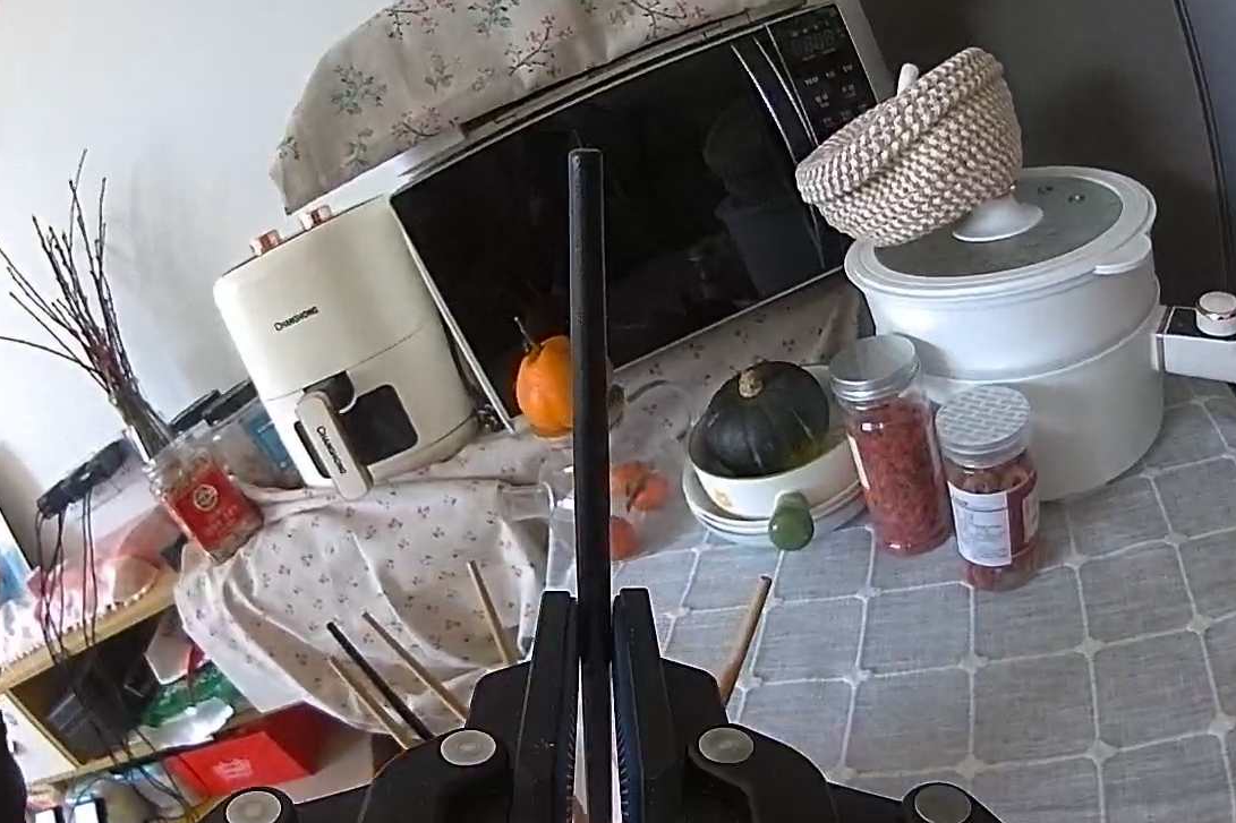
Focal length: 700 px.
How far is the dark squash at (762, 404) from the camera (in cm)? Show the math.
True size ≈ 8.9 cm
Endpoints: (762, 363), (762, 476)
Size in pixels = 476 - 363 = 113 px
Distance = focal length × true size / size in pixels = 700 × 8.9 / 113 = 55.1 cm
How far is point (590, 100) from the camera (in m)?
0.549
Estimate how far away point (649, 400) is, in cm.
65.7
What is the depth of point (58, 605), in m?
0.821
